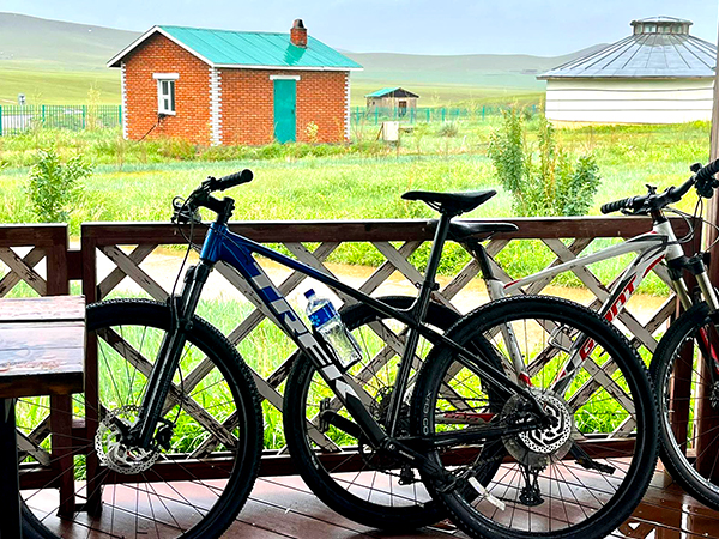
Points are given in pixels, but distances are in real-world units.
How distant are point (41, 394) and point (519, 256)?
414cm

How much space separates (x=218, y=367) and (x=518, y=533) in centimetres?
77

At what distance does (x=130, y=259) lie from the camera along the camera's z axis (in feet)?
7.25

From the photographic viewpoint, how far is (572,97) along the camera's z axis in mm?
5269

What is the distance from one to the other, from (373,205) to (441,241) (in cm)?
399

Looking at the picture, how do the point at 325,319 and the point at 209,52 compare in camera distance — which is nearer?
the point at 325,319

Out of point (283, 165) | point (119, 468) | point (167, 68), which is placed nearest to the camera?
point (119, 468)

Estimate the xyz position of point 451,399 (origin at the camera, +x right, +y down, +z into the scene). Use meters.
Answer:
(0.22, 0.31, 2.22)

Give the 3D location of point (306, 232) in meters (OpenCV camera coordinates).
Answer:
(-0.13, -0.09, 2.24)

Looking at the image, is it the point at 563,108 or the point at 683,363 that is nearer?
the point at 683,363

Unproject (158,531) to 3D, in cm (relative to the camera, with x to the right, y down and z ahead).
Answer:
(-47, 61, 218)

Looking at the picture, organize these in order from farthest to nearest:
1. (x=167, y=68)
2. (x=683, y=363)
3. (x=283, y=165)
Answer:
(x=283, y=165)
(x=167, y=68)
(x=683, y=363)

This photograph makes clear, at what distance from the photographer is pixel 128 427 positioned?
2034mm

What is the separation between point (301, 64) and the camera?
485 cm

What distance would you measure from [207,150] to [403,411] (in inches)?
124

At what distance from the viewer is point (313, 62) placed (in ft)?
15.9

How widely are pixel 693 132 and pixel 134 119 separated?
3.12 meters

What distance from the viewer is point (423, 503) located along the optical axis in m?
2.28

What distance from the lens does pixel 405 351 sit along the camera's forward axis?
82.8 inches

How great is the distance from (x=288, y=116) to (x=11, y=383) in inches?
152

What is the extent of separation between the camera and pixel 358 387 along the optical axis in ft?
7.34

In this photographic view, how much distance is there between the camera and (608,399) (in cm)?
306

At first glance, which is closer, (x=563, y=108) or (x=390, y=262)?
(x=390, y=262)
